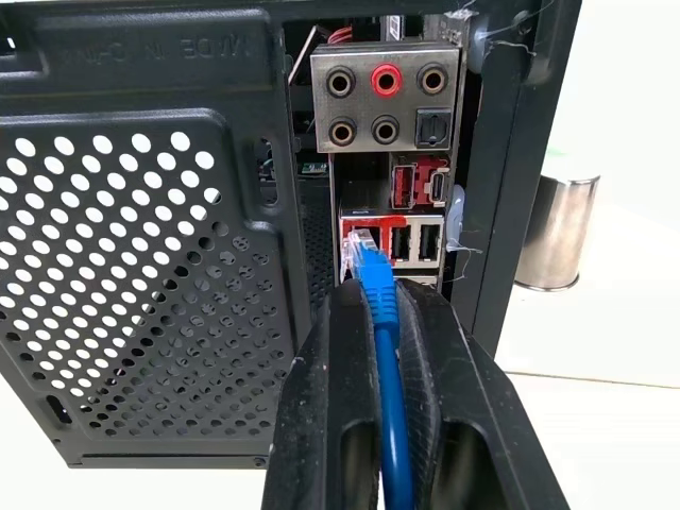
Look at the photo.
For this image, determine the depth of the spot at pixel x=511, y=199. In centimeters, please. 12 cm
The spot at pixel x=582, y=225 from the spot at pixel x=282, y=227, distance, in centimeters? 24 cm
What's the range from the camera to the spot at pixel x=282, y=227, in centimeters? 13 cm
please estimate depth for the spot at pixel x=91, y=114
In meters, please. 0.11 m
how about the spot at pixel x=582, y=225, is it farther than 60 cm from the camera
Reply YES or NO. NO
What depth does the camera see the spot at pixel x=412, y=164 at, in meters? 0.12 m
